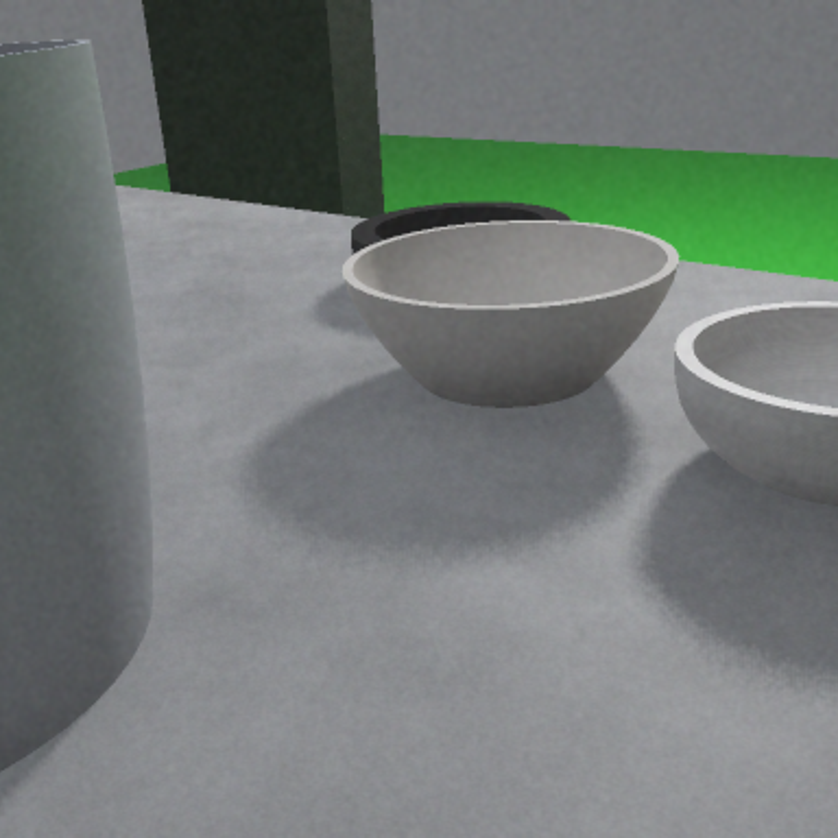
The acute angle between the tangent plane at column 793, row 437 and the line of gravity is 7°.
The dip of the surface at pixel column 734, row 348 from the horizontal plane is 80°.
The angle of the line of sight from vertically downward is 66°.
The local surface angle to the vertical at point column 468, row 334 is 22°.
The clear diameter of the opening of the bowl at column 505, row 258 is 10.0 centimetres.
